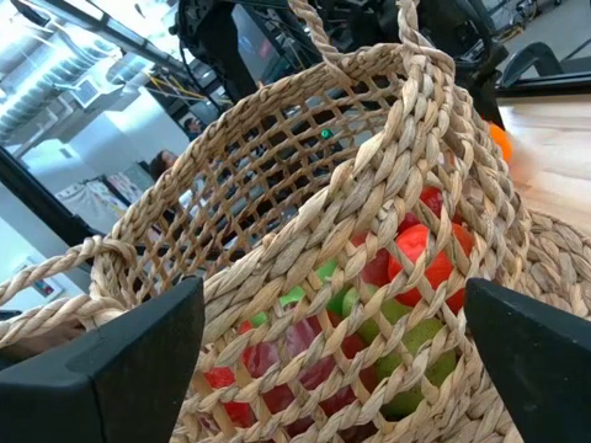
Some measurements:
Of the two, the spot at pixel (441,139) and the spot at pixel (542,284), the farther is the spot at pixel (542,284).
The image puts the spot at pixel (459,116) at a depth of 215 millimetres.
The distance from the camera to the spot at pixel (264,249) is 153 millimetres.
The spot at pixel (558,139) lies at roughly 435 millimetres from the camera.
